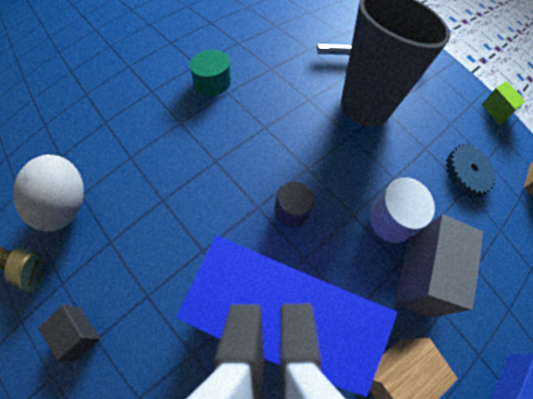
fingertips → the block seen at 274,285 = 59 millimeters
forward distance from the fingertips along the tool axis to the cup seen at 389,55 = 115 millimeters
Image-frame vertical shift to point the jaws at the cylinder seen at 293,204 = up
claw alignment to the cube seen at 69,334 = 126 millimeters to the left and 46 millimeters down
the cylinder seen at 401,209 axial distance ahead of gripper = 111 millimeters
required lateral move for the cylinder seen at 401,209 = right
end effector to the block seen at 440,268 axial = 73 millimeters
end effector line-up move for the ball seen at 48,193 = 144 millimeters to the left and 35 millimeters up
